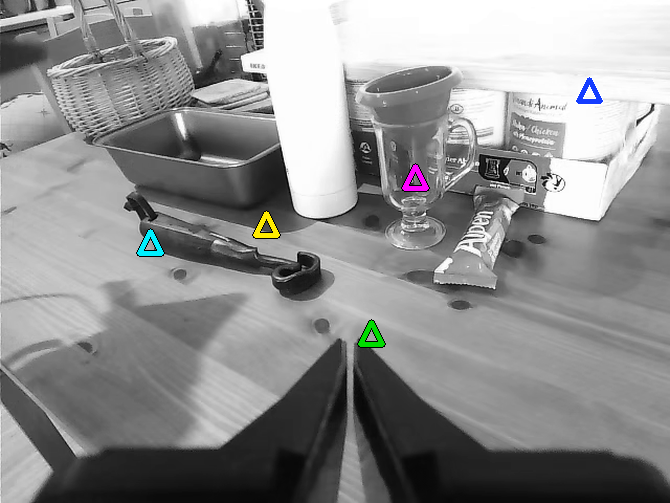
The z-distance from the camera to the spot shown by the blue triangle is 341 millimeters.
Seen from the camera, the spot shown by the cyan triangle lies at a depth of 505 millimeters.
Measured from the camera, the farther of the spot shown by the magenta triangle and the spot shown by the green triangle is the spot shown by the magenta triangle.
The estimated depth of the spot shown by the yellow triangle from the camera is 506 millimeters.
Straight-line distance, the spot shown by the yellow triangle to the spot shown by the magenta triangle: 180 millimeters.
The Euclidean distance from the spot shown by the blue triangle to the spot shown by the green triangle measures 234 millimeters.
